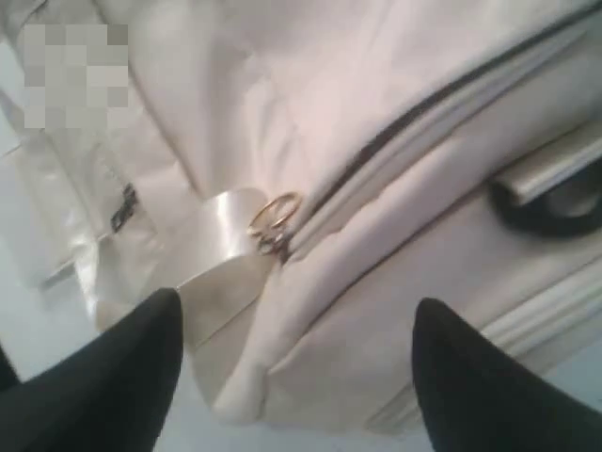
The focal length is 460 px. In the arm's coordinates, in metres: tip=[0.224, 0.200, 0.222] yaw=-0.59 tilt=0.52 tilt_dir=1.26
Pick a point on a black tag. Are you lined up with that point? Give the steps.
Black tag: pixel (126, 211)
Spot straight below the gripper: (316, 312)
Gap right in the image ≈ -0.140 m
Gap up in the image ≈ 0.053 m
Image right, in the arm's axes = (cos(yaw), sin(yaw)) = (cos(-0.59), sin(-0.59)) = (0.831, -0.556)
Image up, in the arm's axes = (-sin(yaw), cos(yaw)) = (0.556, 0.831)
Move = gap right · image right + gap up · image up = -0.140 · (0.831, -0.556) + 0.053 · (0.556, 0.831) = (-0.087, 0.122) m
Goal = tip + move = (0.224, 0.200) + (-0.087, 0.122) = (0.137, 0.322) m
Distance to move = √((-0.087)² + 0.122²) = 0.150 m
Lined up (within 0.02 m)? 0.150 ≥ 0.02, so no
